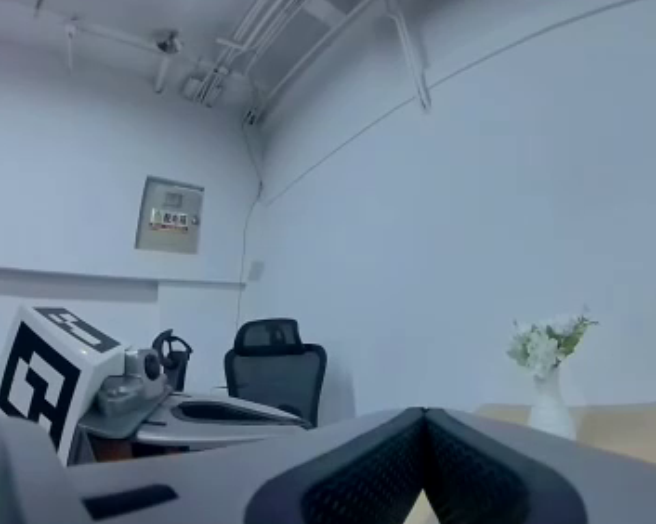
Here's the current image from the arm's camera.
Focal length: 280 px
<question>what is distance of the point at (x=381, y=201) to the camera</question>
<answer>approx. 1.34 meters</answer>
<question>depth of the point at (x=272, y=177)</question>
<answer>approx. 2.46 meters</answer>
<question>Is the point at (x=640, y=413) located more distant from the camera compared to the point at (x=203, y=316)?</question>
<answer>no</answer>
